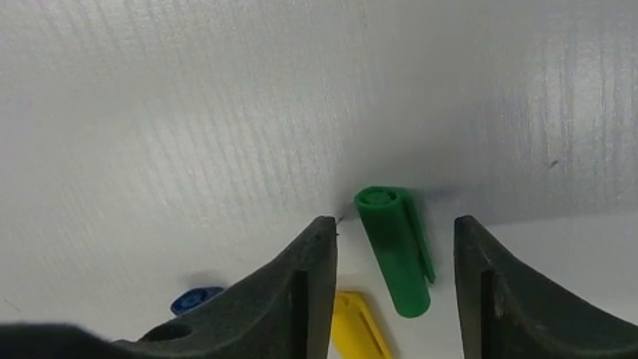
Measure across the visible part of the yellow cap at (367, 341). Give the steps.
Actual size ≈ 1.5 cm
Edge pixels: (339, 355), (383, 334)
Size in pixels = √((383 - 339)² + (355 - 334)²) = 49 px
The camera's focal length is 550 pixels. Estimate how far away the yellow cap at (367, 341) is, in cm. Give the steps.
Depth = focal length · actual size / size in pixels = 550 · 1.5 / 49 = 16.8 cm
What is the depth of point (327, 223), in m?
0.138
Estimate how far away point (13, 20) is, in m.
0.131
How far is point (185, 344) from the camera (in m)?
0.065
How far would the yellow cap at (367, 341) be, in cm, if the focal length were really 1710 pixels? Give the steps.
Depth = focal length · actual size / size in pixels = 1710 · 1.5 / 49 = 52.3 cm
